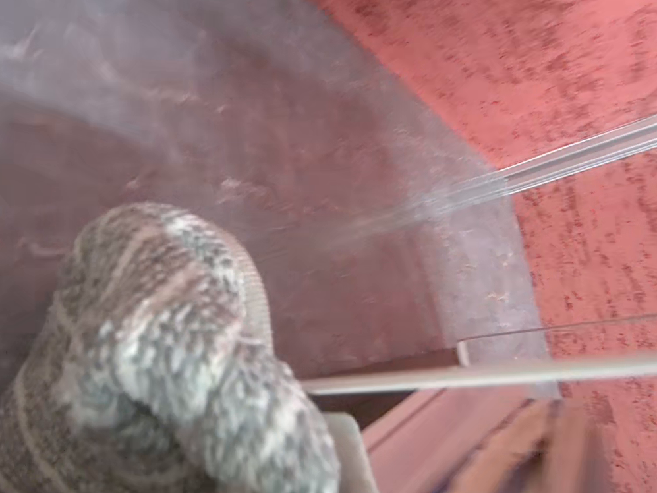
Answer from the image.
the spot at (x=513, y=139) z-depth - 70 cm
viewer distance to the spot at (x=648, y=488) - 68 cm
farther from viewpoint the spot at (x=128, y=8) vs the spot at (x=541, y=120) - the spot at (x=541, y=120)
how much farther the spot at (x=453, y=170) is than the spot at (x=272, y=202) - 29 cm
camera range to the spot at (x=611, y=122) - 70 cm
